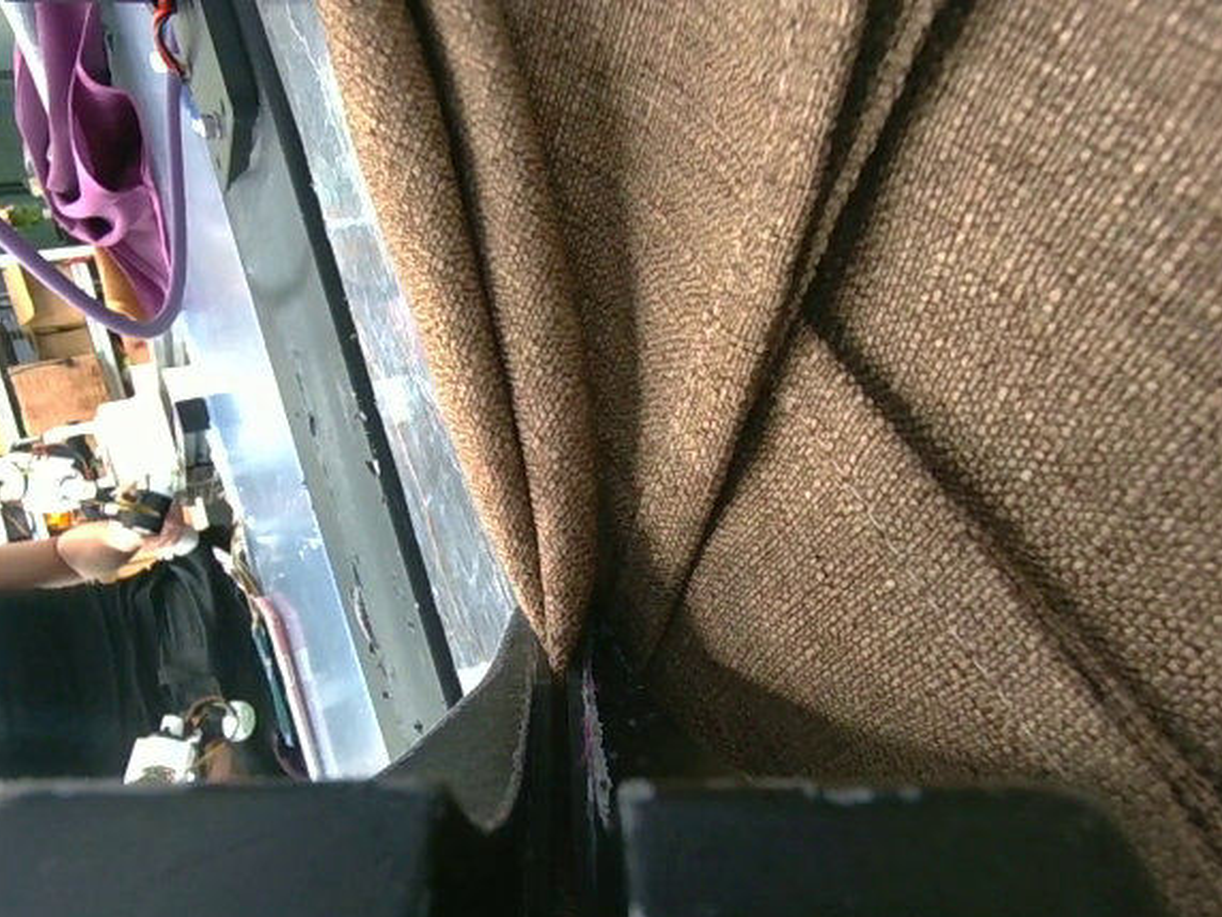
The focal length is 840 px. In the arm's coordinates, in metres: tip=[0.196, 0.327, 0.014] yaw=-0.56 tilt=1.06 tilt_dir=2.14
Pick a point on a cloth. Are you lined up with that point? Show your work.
Cloth: at (840, 319)
Spot straight below the gripper: (566, 631)
Error right in the picture: about 0.049 m
Error up in the picture: about 0.066 m
Picture right, in the arm's axes = (cos(yaw), sin(yaw)) = (cos(-0.56), sin(-0.56)) = (0.847, -0.531)
Picture up, in the arm's axes = (-sin(yaw), cos(yaw)) = (0.531, 0.847)
Move = error right * picture right + error up * picture up = 0.049 * (0.847, -0.531) + 0.066 * (0.531, 0.847) = (0.077, 0.030) m
Target = tip + move = (0.196, 0.327) + (0.077, 0.030) = (0.273, 0.357) m
Distance to move = sqrt(0.077^2 + 0.030^2) = 0.083 m
Lined up (within 0.02 m)? 0.083 >= 0.02, so no
